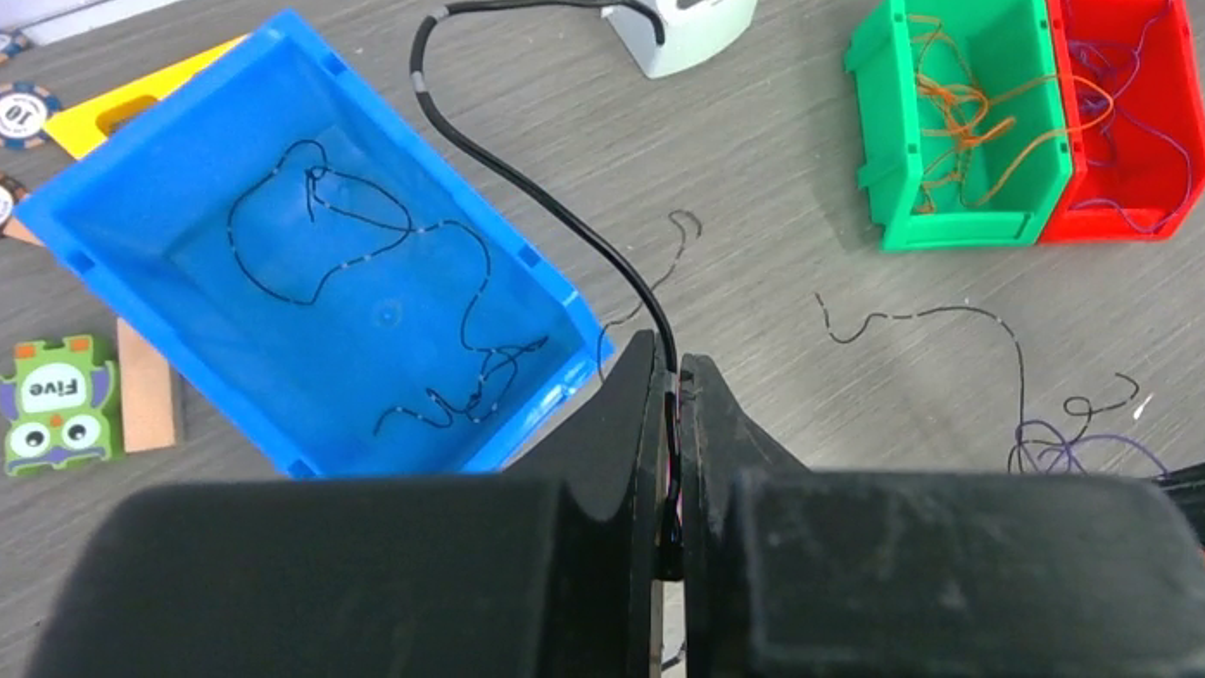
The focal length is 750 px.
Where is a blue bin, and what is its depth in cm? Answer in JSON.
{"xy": [385, 366], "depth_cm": 44.9}
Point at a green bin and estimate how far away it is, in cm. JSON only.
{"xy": [986, 6], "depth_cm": 52.3}
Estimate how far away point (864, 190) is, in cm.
54.5
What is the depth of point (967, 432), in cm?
53.0
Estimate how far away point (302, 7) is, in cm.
47.8
